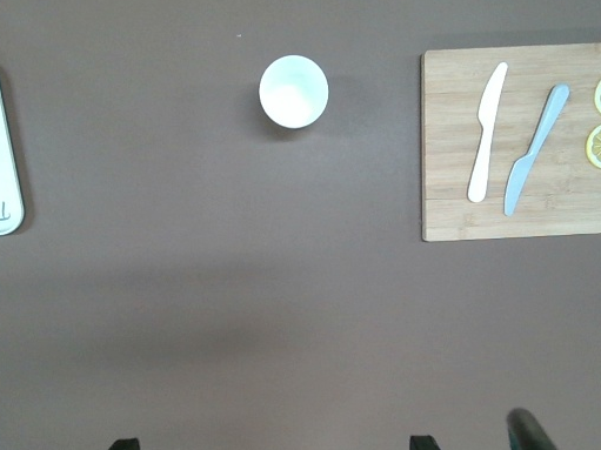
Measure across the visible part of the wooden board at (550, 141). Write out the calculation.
Actual size ≈ 23.7 cm
Opposite edges: (547, 46), (554, 234)
Size in pixels = √((554 − 547)² + (234 − 46)²) = 188 px
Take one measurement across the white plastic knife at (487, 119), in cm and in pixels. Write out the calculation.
Actual size ≈ 16.8 cm
Opposite edges: (473, 201), (497, 66)
Size in pixels = √((497 − 473)² + (201 − 66)²) = 137 px
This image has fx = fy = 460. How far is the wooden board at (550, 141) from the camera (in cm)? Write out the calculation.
Depth = focal length × actual size ÷ size in pixels = 460 × 23.7 ÷ 188 = 58.0 cm
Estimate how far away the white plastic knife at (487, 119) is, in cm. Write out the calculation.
Depth = focal length × actual size ÷ size in pixels = 460 × 16.8 ÷ 137 = 56.4 cm
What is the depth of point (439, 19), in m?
0.565
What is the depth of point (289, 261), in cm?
61.3
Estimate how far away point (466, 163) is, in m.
0.584
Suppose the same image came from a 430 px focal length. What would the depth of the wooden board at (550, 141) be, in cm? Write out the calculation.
Depth = focal length × actual size ÷ size in pixels = 430 × 23.7 ÷ 188 = 54.2 cm
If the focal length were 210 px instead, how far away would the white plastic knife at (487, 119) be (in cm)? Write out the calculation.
Depth = focal length × actual size ÷ size in pixels = 210 × 16.8 ÷ 137 = 25.8 cm
